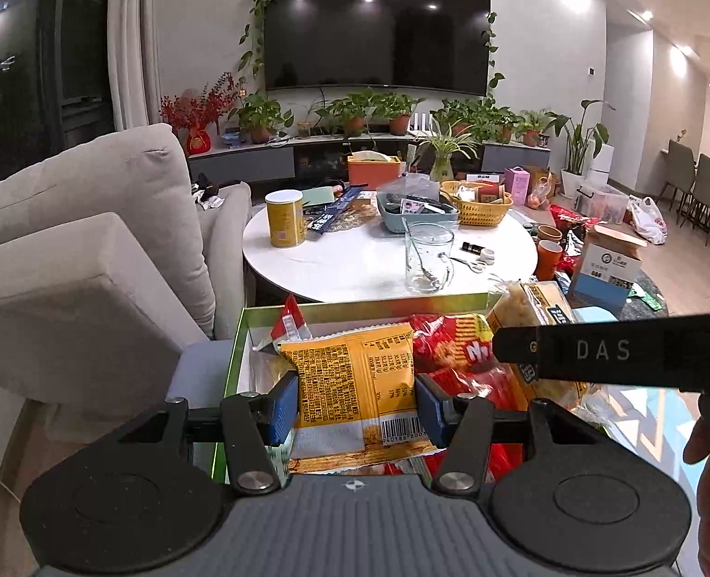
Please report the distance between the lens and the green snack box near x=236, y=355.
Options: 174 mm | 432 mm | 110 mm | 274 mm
274 mm
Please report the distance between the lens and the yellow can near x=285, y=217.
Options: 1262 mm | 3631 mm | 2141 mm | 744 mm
744 mm
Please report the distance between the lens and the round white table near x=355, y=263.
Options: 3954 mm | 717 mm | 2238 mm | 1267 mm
717 mm
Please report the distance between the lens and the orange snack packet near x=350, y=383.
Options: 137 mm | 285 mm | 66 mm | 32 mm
137 mm
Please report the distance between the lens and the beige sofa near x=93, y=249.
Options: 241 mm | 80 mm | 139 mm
241 mm
